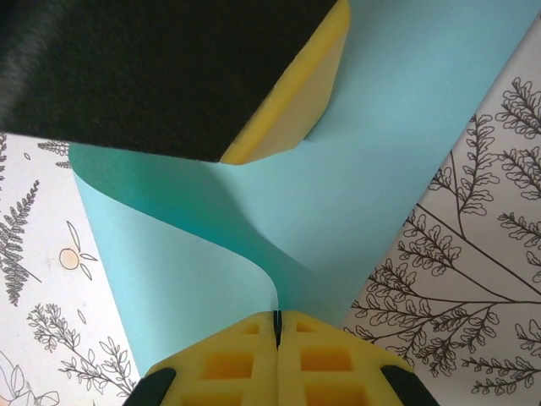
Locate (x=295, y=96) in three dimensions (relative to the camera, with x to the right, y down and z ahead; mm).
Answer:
(4, -19, 61)

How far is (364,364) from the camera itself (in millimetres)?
63

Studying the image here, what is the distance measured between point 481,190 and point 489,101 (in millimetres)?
23

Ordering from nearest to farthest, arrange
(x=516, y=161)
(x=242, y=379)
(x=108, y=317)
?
1. (x=242, y=379)
2. (x=516, y=161)
3. (x=108, y=317)

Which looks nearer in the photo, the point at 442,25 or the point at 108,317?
the point at 442,25

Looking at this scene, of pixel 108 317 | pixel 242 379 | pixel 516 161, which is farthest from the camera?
pixel 108 317

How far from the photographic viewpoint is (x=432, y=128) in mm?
89

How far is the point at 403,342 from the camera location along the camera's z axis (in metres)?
0.09

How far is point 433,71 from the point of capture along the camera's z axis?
88mm

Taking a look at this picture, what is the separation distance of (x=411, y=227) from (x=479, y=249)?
0.061 ft

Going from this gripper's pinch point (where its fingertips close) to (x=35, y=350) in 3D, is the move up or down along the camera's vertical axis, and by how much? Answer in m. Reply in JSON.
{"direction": "down", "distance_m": 0.021}

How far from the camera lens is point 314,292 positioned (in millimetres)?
98

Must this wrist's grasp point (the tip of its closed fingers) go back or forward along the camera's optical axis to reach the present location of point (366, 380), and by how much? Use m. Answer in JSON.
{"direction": "back", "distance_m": 0.035}

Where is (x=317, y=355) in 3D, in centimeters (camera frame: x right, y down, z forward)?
(1.0, 3.3, 7.1)

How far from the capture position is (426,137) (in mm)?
89

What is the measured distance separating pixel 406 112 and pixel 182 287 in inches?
3.14

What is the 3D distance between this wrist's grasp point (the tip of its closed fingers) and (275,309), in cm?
0.5

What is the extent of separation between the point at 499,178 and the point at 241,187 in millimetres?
71

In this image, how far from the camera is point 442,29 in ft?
0.28

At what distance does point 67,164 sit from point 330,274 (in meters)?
0.10

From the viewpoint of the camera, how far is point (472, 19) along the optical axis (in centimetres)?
8.5

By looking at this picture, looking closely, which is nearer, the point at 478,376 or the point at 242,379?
the point at 242,379

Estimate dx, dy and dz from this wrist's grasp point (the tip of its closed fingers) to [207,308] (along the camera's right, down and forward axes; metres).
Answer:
(-0.020, -0.005, 0.002)

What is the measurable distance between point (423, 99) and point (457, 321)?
6.2cm

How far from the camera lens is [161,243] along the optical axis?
0.10 meters

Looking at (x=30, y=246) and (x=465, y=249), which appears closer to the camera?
(x=465, y=249)

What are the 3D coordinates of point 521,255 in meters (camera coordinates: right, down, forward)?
(0.066, 0.014, 0.086)
